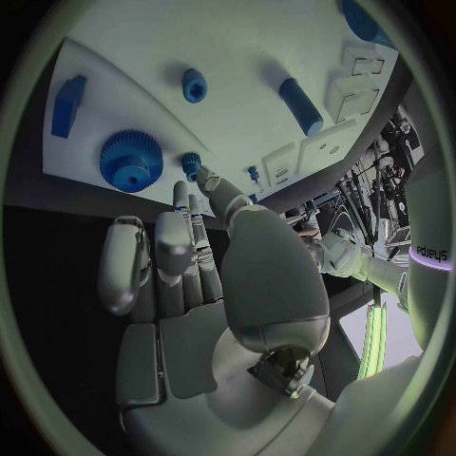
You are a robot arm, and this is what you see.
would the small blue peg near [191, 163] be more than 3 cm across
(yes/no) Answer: no
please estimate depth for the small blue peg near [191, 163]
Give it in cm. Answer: Its depth is about 12.3 cm.
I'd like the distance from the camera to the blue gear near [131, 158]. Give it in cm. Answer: That's 8.1 cm.
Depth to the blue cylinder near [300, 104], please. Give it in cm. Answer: Looks like 6.2 cm.
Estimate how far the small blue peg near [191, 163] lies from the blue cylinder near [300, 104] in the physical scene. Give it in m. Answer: About 0.106 m apart.
